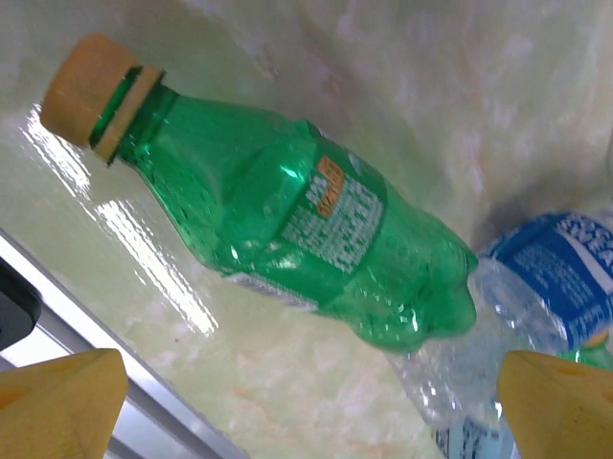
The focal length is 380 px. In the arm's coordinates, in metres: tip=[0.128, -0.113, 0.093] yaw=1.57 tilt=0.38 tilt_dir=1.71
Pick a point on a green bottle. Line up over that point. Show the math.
Green bottle: at (273, 205)
Spot straight below the gripper: (282, 292)
Error right in the picture: about -0.001 m
Error up in the picture: about 0.028 m
Picture right, in the arm's axes = (cos(yaw), sin(yaw)) = (cos(1.57), sin(1.57)) = (0.001, 1.000)
Picture up, in the arm's axes = (-sin(yaw), cos(yaw)) = (-1.000, 0.001)
Move = error right * picture right + error up * picture up = -0.001 * (0.001, 1.000) + 0.028 * (-1.000, 0.001) = (-0.028, -0.001) m
Target = tip + move = (0.128, -0.113) + (-0.028, -0.001) = (0.100, -0.114) m
Length of the move = sqrt((-0.028)^2 + (-0.001)^2) = 0.028 m
Lined up before moving (within 0.02 m)? 0.028 >= 0.02, so no
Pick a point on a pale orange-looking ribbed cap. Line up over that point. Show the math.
Pale orange-looking ribbed cap: at (86, 81)
Spot straight below the gripper: (282, 292)
Error right in the picture: about -0.043 m
Error up in the picture: about 0.060 m
Picture right, in the arm's axes = (cos(yaw), sin(yaw)) = (cos(1.57), sin(1.57)) = (0.001, 1.000)
Picture up, in the arm's axes = (-sin(yaw), cos(yaw)) = (-1.000, 0.001)
Move = error right * picture right + error up * picture up = -0.043 * (0.001, 1.000) + 0.060 * (-1.000, 0.001) = (-0.060, -0.043) m
Target = tip + move = (0.128, -0.113) + (-0.060, -0.043) = (0.068, -0.156) m
Length of the move = sqrt((-0.060)^2 + (-0.043)^2) = 0.074 m
Lined up before moving (within 0.02 m)? 0.074 >= 0.02, so no
